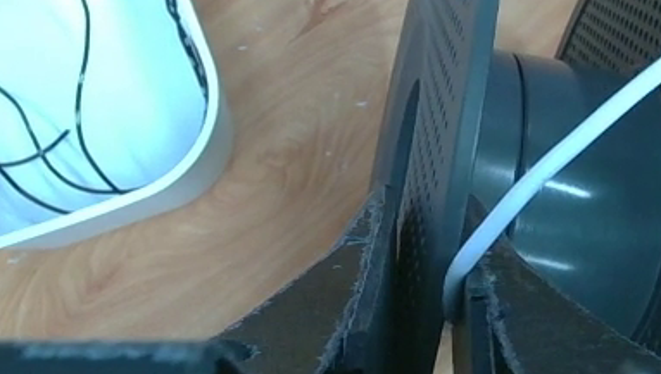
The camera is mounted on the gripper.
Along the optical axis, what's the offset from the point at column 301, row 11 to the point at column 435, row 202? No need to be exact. -8 inches.
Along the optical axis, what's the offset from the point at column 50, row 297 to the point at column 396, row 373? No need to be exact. -7 inches.
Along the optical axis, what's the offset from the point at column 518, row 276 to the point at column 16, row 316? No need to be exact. 8 inches.
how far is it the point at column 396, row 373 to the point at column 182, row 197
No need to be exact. 7 inches.
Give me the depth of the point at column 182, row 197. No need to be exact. 11 inches.
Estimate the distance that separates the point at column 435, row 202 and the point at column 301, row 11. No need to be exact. 8 inches.
